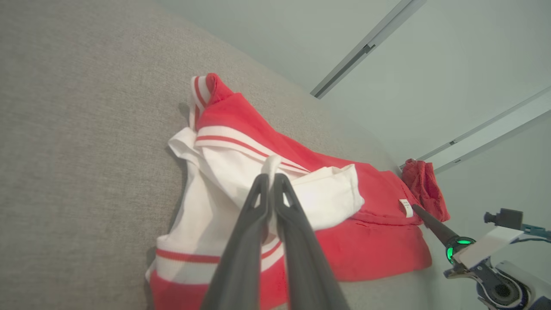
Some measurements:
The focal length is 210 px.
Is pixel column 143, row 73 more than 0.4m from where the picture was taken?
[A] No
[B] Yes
[A] No

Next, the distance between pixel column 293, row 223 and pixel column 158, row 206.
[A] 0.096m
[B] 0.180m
[A] 0.096m

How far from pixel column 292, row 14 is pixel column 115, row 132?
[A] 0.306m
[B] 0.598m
[B] 0.598m

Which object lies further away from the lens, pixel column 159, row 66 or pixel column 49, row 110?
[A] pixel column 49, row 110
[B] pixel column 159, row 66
[B] pixel column 159, row 66

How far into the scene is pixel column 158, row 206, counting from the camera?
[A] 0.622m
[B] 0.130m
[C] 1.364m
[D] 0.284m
[B] 0.130m

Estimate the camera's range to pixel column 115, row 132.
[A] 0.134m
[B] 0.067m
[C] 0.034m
[A] 0.134m

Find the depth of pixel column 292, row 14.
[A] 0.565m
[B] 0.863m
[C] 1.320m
[A] 0.565m

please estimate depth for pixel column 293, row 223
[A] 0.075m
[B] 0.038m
[A] 0.075m

